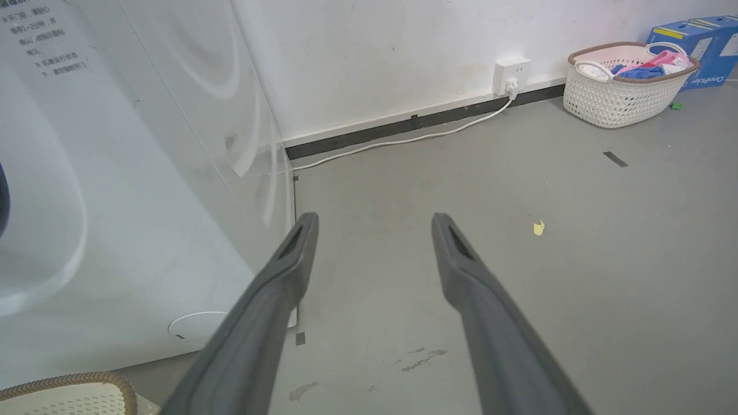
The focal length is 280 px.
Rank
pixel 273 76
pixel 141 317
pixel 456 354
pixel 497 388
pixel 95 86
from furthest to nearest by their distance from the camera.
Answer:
pixel 273 76
pixel 456 354
pixel 141 317
pixel 95 86
pixel 497 388

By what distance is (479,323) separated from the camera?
72mm

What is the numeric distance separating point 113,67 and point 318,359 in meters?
0.447

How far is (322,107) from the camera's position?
0.778 m

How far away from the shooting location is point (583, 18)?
0.756 meters

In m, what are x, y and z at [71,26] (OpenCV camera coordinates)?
(-0.177, -0.107, 0.157)

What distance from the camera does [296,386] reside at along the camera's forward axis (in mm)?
428

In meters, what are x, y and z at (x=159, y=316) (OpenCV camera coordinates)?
(-0.276, 0.149, 0.364)

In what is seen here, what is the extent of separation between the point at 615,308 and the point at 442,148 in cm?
52.6

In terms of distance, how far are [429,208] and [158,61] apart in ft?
1.771

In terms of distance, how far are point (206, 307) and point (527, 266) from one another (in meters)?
0.532

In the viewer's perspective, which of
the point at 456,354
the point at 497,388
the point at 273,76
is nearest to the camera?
the point at 497,388

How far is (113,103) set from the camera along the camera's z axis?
0.189m

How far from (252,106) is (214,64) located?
0.537 ft

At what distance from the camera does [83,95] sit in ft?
0.595

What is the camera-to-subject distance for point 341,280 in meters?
0.550

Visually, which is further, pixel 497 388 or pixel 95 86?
pixel 95 86

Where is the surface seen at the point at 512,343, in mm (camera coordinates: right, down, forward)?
(33, 32, 63)

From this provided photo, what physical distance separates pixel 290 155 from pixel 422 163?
15.69 inches

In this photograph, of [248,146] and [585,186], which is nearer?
[248,146]

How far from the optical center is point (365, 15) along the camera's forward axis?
25.66 inches

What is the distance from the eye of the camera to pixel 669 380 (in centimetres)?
35.9

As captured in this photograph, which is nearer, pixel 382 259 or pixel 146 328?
pixel 146 328
